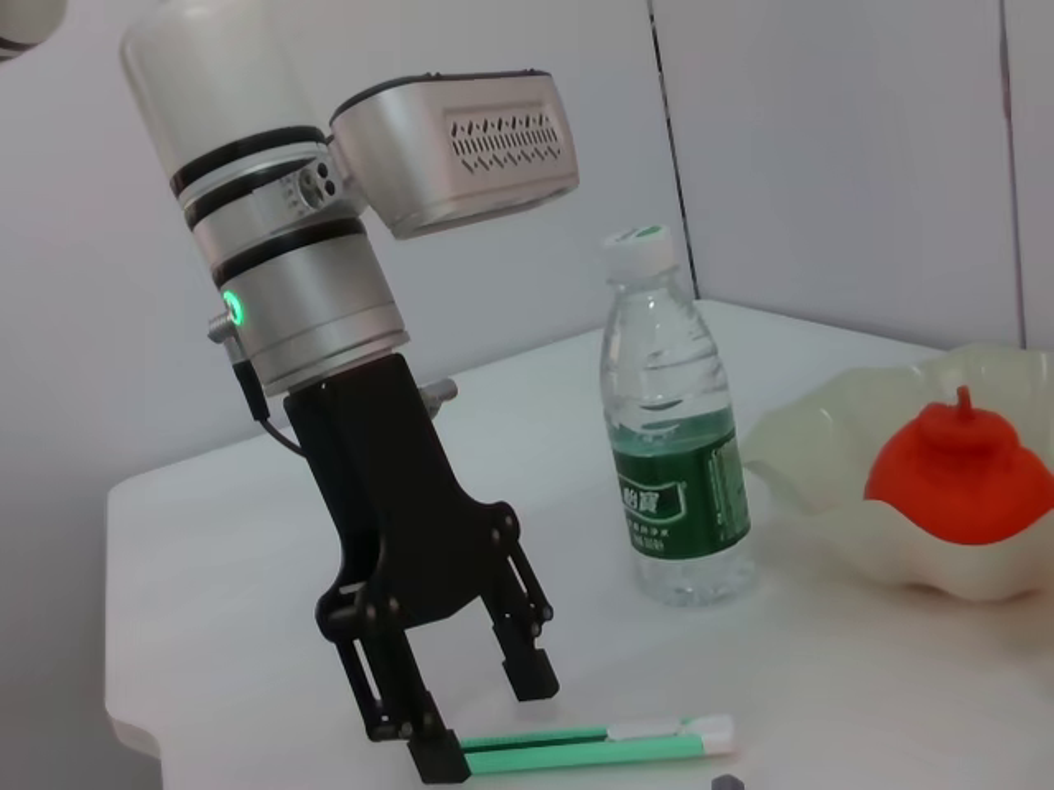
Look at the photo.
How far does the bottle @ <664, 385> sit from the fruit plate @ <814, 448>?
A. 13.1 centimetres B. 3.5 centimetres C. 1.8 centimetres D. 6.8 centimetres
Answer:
A
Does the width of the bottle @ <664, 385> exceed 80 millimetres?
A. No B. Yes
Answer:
A
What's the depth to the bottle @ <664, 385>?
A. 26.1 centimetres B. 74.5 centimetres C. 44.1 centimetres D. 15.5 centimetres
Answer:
C
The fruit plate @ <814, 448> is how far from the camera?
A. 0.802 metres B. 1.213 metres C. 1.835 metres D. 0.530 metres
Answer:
D
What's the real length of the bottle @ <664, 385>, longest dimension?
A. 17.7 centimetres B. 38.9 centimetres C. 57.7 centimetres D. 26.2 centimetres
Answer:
A
